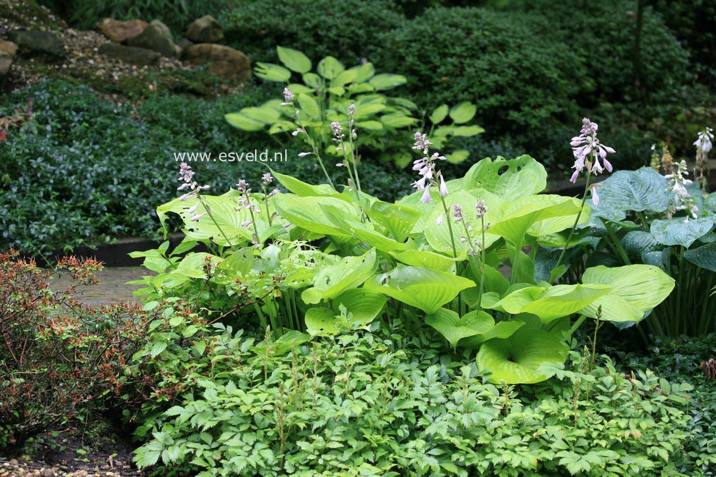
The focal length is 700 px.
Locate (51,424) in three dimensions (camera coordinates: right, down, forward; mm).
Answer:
(-1136, 692, 2594)

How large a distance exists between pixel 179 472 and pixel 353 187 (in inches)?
63.8

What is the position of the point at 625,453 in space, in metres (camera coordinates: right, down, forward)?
(0.97, 0.77, 2.52)

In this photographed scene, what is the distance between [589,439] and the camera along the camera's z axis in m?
2.61

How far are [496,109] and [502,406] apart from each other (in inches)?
217

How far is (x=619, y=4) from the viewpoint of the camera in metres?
10.5

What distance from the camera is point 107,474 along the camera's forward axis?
254 cm

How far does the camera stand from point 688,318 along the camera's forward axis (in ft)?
12.2

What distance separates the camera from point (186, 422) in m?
2.62

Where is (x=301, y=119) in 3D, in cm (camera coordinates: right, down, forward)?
(-55, -115, 675)

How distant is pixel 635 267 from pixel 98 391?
2.42m

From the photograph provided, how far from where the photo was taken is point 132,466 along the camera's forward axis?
265 cm

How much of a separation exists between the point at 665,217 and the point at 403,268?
1.88 m

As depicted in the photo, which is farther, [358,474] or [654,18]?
[654,18]

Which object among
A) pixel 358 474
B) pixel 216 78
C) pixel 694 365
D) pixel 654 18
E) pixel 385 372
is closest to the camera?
pixel 358 474

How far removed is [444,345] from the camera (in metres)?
3.18

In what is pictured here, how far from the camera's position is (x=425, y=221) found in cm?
350

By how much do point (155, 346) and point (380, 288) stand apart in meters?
0.96

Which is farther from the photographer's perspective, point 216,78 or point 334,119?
point 216,78

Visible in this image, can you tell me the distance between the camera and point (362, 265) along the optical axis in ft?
9.98

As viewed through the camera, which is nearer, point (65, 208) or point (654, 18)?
point (65, 208)

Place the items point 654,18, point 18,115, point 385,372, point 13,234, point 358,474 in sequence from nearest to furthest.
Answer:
point 358,474 → point 385,372 → point 13,234 → point 18,115 → point 654,18

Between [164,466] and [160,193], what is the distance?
11.3ft
